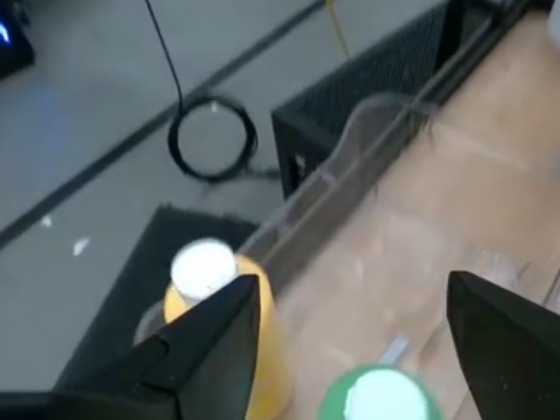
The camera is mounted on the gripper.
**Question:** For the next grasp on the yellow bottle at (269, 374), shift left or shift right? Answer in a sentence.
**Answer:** That's left.

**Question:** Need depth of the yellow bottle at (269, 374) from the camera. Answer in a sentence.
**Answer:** It's 25.5 centimeters away.

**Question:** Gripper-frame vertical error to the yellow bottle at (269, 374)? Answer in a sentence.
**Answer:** That's 11.8 centimeters down, gripper frame.

